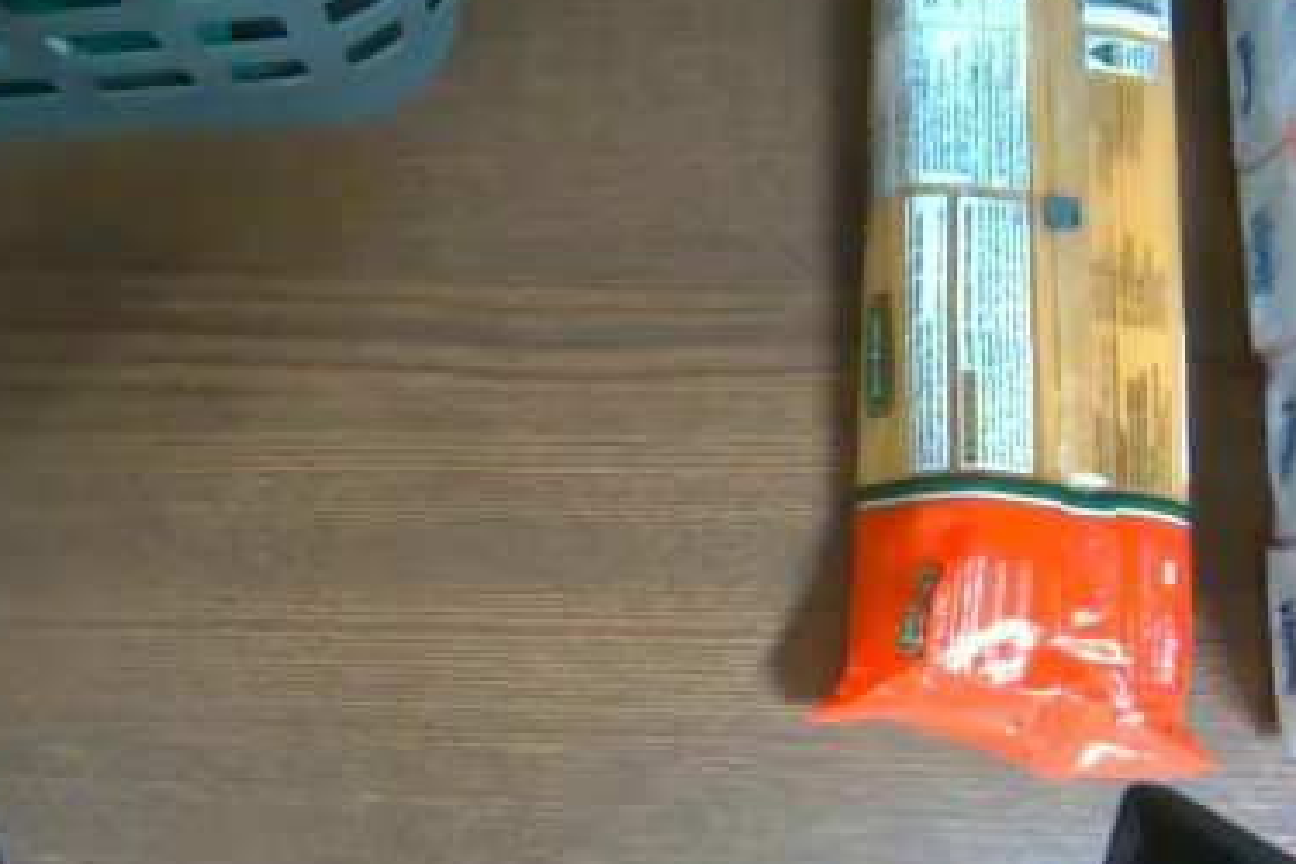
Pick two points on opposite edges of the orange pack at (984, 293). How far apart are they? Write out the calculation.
Actual size ≈ 8.1 cm
Edge pixels: (865, 293), (1180, 293)
Size in pixels = 1180 − 865 = 315 px
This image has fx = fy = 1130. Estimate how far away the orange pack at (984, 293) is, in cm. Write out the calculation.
Distance from the camera = focal length × actual size ÷ size in pixels = 1130 × 8.1 ÷ 315 = 29.1 cm
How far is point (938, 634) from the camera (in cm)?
27.0
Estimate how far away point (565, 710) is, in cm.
30.7
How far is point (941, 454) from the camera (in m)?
0.28
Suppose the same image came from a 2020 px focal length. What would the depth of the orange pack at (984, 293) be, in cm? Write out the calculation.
Distance from the camera = focal length × actual size ÷ size in pixels = 2020 × 8.1 ÷ 315 = 51.9 cm
